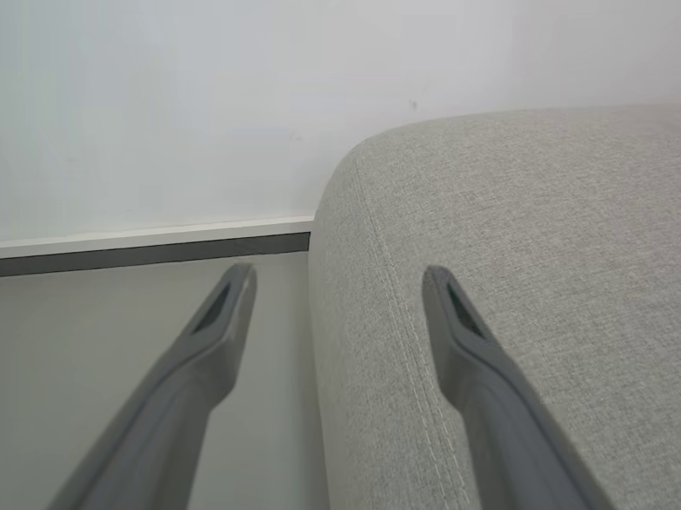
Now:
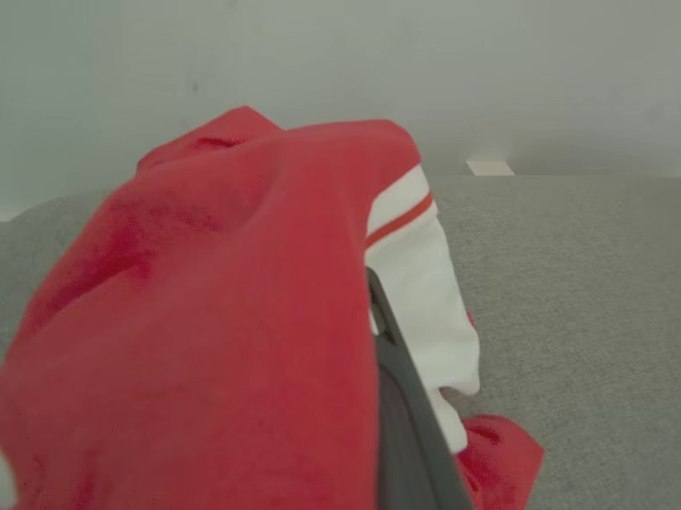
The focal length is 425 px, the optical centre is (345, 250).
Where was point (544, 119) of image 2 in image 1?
[655, 70]
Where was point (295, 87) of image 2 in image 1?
[448, 73]
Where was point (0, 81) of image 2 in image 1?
[265, 97]
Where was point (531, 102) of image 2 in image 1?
[639, 57]
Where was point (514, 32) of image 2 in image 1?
[611, 1]
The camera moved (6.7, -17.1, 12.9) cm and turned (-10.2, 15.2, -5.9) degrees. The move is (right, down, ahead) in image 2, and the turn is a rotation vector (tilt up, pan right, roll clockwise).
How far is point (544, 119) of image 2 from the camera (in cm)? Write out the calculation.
In image 1: (655, 70)
Lens distortion: too large to triangulate
Depth by eye ≈ 51.3 cm
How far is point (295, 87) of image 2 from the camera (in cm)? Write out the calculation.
In image 1: (448, 73)
Lens distortion: small
With the camera's turn undone = (448, 73) rotated by (10.2, -15.2, 5.9) degrees = (360, -9)
Parallax in y = -9 - 87 = -96 px
Pixels from centre = -9 - 250 = -259 px
Depth = (focal length × move down - pixels from centre × move ahead) / parallax = (425 × (-17.1) - (-259) × 12.9) / (-96) = (-7267.5 - (-3341.1)) / (-96) = -3926.4 / (-96) = 40.9 cm
